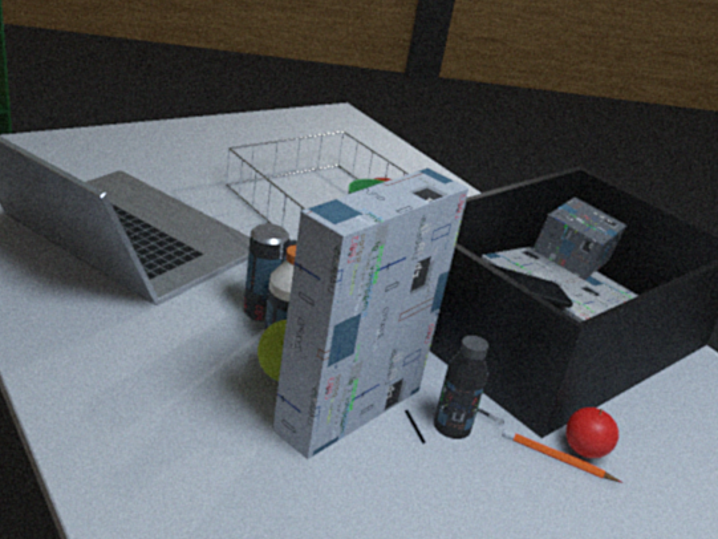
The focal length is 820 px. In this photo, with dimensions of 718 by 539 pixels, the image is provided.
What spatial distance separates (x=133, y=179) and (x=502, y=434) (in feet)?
2.625

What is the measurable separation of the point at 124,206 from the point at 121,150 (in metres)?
0.252

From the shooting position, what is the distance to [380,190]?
882 mm

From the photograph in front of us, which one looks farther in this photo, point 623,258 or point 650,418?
point 623,258

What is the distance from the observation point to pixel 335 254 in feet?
2.626

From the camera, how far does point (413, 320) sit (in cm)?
97.1

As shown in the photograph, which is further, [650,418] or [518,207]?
[518,207]

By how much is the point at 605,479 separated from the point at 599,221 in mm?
435

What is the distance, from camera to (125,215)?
132.4 centimetres

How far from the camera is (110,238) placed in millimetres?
1056

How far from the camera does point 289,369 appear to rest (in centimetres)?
90.7

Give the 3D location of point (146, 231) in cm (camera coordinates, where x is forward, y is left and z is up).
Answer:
(129.1, 33.8, 6.0)

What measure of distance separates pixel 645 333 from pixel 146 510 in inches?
26.11

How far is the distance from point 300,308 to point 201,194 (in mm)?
656

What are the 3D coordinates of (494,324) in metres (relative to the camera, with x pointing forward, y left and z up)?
(1.047, -0.171, -0.070)

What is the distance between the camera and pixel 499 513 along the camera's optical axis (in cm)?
91.4

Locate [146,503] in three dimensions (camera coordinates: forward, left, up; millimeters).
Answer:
(845, 222, -245)

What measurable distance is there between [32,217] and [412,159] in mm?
807

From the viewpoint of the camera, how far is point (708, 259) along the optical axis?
1.230 meters

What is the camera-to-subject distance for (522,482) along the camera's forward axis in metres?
0.960
